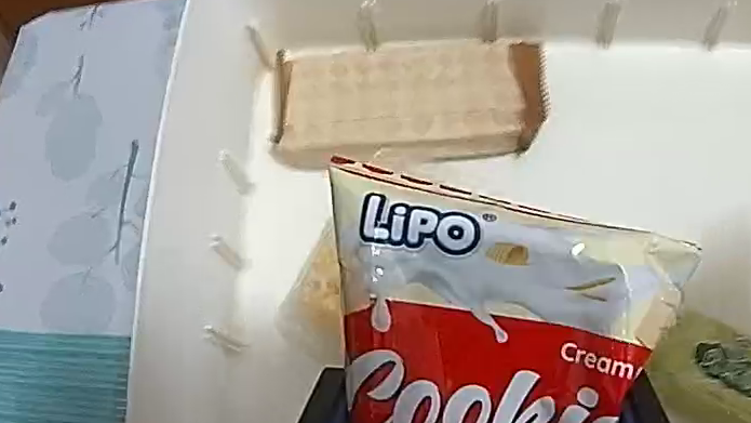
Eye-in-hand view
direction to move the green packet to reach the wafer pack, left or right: left
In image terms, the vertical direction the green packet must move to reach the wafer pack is up.
